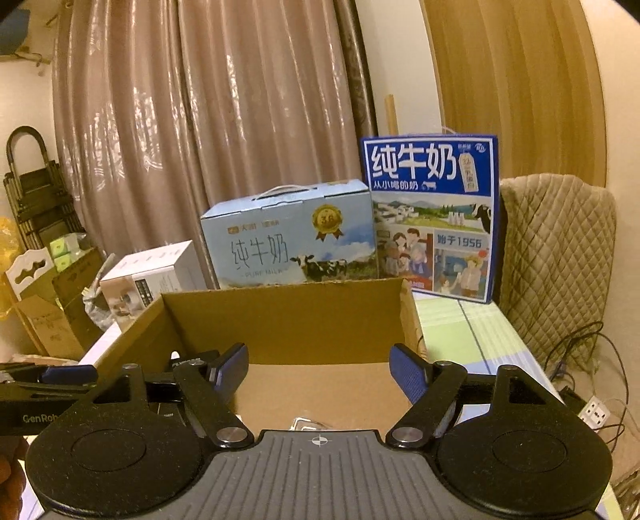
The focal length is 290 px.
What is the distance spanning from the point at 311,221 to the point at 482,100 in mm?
417

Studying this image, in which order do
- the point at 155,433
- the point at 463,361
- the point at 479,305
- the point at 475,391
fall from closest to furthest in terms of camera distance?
the point at 155,433 < the point at 475,391 < the point at 463,361 < the point at 479,305

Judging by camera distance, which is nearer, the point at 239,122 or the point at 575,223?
the point at 575,223

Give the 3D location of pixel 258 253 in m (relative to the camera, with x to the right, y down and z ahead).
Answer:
(-0.097, -0.037, 0.472)

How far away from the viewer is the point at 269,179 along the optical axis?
1.355m

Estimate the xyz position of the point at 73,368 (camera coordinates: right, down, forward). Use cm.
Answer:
(-21.4, 8.0, 18.6)

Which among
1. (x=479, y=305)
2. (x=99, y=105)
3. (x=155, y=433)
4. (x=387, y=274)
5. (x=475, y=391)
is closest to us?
(x=155, y=433)

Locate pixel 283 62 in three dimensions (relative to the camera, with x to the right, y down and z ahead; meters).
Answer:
(-0.158, -0.957, 1.082)

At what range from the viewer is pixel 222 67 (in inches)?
43.47

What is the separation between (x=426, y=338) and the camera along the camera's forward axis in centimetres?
41.6

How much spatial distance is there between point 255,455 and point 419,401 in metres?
0.043

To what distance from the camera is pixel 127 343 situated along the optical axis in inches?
11.91

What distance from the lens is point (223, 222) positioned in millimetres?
448

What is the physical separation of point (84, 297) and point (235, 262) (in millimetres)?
875

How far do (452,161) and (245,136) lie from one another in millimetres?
1105

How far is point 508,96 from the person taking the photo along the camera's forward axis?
43.1 centimetres

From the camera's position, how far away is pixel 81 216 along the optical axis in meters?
1.437

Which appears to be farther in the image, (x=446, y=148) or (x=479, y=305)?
(x=479, y=305)

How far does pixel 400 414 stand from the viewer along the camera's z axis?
30.8 cm

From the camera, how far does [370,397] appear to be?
33.8 centimetres

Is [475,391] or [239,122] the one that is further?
[239,122]

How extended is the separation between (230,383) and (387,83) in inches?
37.61

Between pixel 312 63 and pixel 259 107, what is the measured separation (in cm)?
32.0
